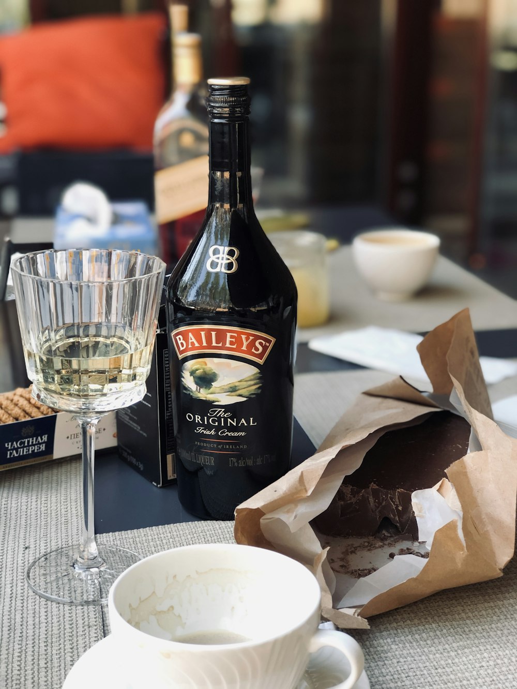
the wine glass seen at [86, 378] size along longest axis - 21cm
the black glass bottle seen at [229, 332] grasp width - 8cm
the black glass bottle seen at [229, 332] real-world length - 28cm
the glass jar with yellow liquid seen at [307, 273] length estimate - 9cm
the chocolate dessert seen at [396, 477]–the glass jar with yellow liquid seen at [307, 273] distance - 45cm
